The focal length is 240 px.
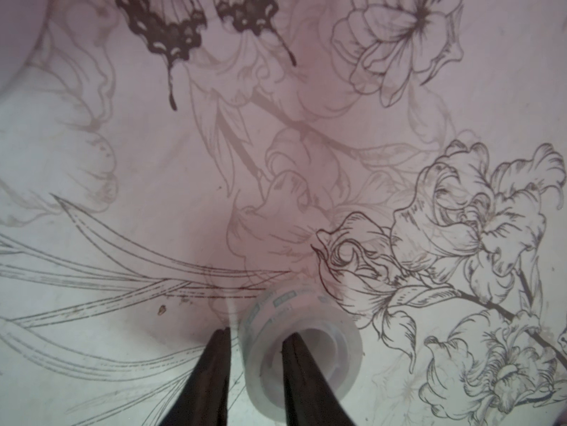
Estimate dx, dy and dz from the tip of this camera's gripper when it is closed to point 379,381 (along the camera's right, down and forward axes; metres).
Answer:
(0.059, 0.031, 0.033)

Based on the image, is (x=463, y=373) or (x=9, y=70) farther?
(x=463, y=373)

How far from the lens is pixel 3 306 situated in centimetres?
7.0

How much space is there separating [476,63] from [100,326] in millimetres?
183

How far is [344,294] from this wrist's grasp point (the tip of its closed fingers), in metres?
0.044

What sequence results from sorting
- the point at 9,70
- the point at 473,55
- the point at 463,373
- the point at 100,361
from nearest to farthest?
the point at 9,70 → the point at 100,361 → the point at 473,55 → the point at 463,373

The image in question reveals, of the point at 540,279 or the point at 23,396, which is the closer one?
the point at 23,396

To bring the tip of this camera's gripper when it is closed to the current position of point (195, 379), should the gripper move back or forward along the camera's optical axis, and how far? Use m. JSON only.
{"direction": "back", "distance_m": 0.029}

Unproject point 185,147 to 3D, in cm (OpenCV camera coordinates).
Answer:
(-3.5, -2.1, 8.0)

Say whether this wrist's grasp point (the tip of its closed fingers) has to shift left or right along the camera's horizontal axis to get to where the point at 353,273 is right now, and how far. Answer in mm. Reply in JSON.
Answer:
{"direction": "right", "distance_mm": 41}

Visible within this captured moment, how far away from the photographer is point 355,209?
4.18 inches

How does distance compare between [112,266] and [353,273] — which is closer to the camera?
[112,266]

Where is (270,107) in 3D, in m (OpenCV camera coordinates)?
(-0.005, -0.036, 0.087)

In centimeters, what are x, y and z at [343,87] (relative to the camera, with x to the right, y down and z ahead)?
(2.2, -4.6, 9.5)

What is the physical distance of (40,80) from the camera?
63mm

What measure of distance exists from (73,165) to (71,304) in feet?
0.149

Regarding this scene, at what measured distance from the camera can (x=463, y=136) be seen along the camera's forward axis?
11.7 centimetres

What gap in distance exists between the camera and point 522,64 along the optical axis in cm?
12.0

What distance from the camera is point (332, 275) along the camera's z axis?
4.27 inches

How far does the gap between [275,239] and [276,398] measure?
2.19 inches

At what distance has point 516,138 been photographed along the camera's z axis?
0.127 meters

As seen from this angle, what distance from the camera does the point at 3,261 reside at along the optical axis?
0.223ft

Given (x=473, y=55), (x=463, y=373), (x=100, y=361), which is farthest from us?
(x=463, y=373)

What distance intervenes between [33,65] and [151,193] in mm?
48

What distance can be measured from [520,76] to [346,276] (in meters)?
0.117

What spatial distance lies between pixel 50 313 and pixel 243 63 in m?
0.106

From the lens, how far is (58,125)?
67 mm
